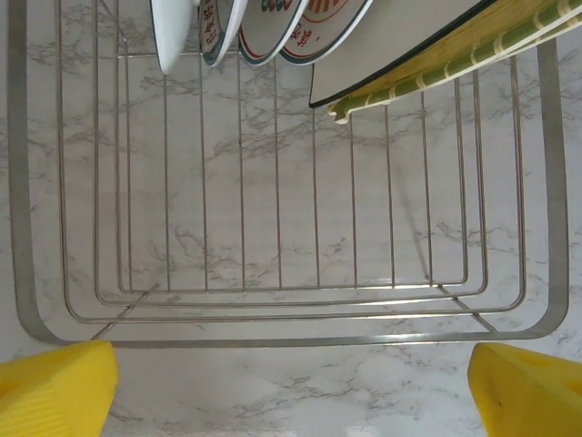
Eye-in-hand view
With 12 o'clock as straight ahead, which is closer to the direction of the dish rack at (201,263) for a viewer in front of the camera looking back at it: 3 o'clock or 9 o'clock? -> 3 o'clock.
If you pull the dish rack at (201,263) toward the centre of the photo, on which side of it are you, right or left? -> Right.
